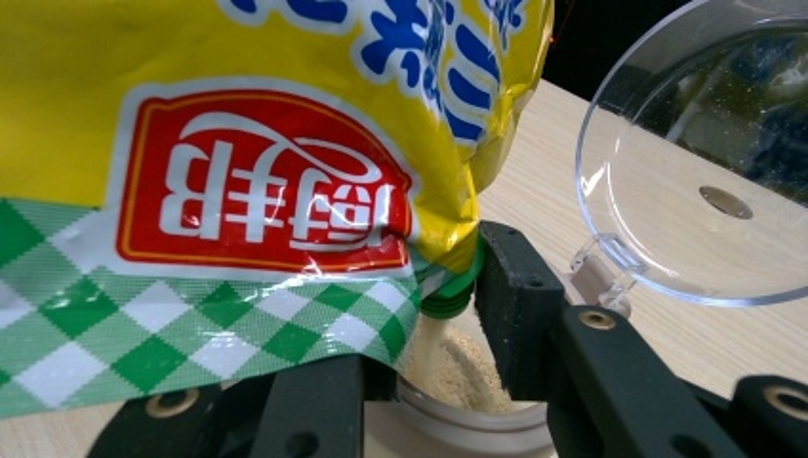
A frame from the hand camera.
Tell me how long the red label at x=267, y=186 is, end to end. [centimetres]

It comes to about 4.4 centimetres.

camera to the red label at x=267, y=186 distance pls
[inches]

I'd estimate 2.6 inches.

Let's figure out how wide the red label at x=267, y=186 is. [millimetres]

Something like 27 millimetres.

